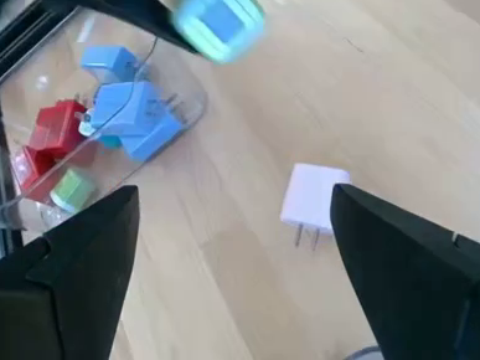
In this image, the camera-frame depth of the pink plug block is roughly twelve inches.
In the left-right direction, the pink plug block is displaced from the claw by three inches right.
